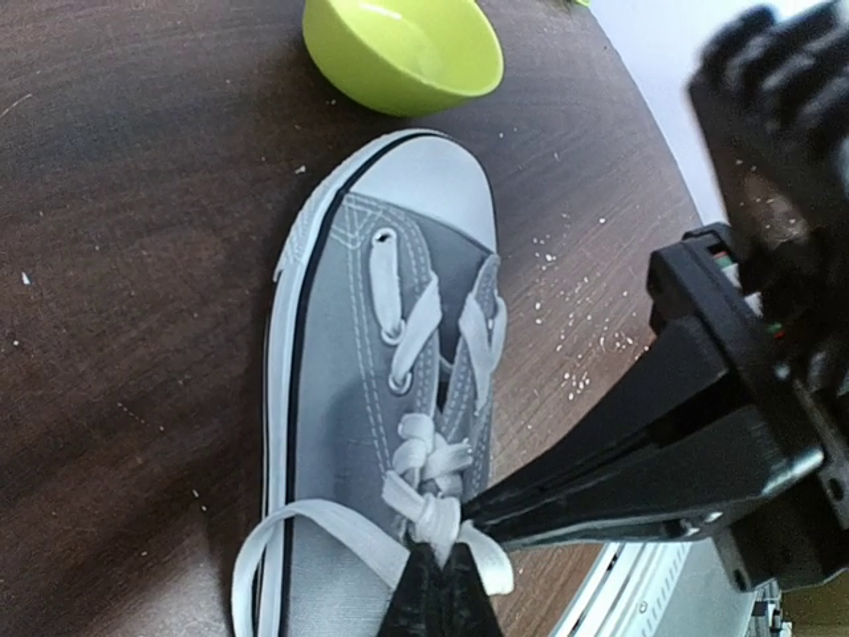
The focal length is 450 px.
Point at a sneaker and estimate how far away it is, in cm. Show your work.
Location: (388, 324)
Endpoints: (265, 383), (491, 383)
Apparent size = 491 - 265 = 226 px
Real size ≈ 7.6 cm
Depth = focal length · real size / apparent size = 450 · 7.6 / 226 = 15.1 cm
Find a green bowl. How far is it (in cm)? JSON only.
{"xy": [402, 40], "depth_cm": 22.2}
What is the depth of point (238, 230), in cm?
15.8
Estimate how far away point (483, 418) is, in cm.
14.5
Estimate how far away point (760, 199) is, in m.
0.044
